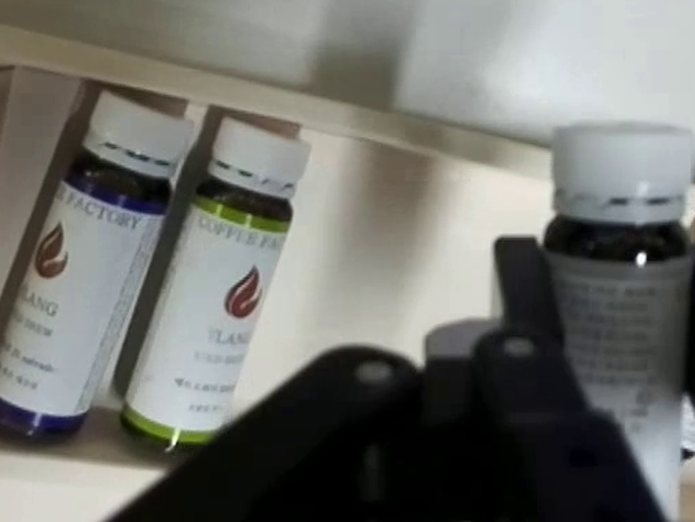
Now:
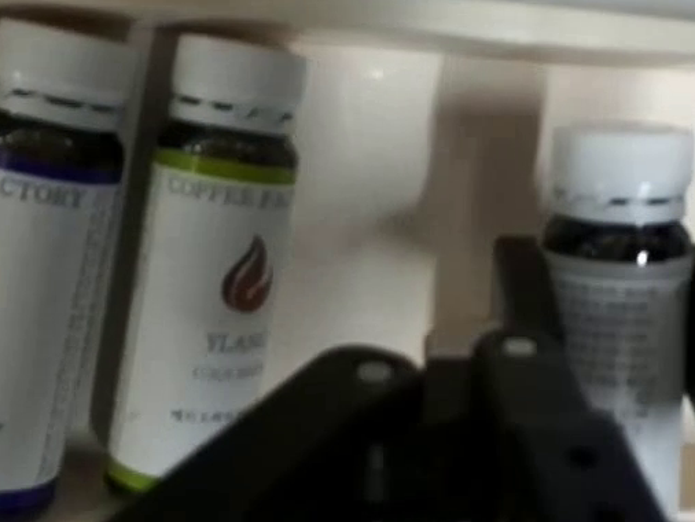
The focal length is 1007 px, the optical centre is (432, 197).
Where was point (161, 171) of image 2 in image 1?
[195, 211]
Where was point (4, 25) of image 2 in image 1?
[104, 96]
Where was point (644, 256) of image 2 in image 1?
moved
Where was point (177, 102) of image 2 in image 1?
[214, 165]
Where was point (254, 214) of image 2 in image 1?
[255, 251]
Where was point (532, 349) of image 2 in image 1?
on the gripper
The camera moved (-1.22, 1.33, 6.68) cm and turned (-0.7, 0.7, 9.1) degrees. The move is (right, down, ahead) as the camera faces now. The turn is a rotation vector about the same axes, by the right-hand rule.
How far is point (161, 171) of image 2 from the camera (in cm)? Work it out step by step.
Same point in image 1: (195, 211)
Lens distortion: small
Corrected for the turn = (195, 211) rotated by (0.7, -0.7, -9.1) degrees = (186, 237)
Shift in y = 237 - 171 = 66 px
Pixels from centre = 237 - 197 = 40 px
Depth = (focal length × move down - pixels from centre × move ahead) / shift = (1007 × 1.33 - 40 × 6.68) / 66 = (1339.31 - 267.2) / 66 = 1072.11 / 66 = 16.2 cm
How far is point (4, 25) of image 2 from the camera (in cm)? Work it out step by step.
Same point in image 1: (104, 96)
Lens distortion: small
Corrected for the turn = (104, 96) rotated by (0.7, -0.7, -9.1) degrees = (77, 138)
Shift in y = 138 - 25 = 113 px
Pixels from centre = 138 - 197 = -59 px
Depth = (focal length × move down - pixels from centre × move ahead) / shift = (1007 × 1.33 - (-59) × 6.68) / 113 = (1339.31 - (-394.12)) / 113 = 1733.43 / 113 = 15.3 cm
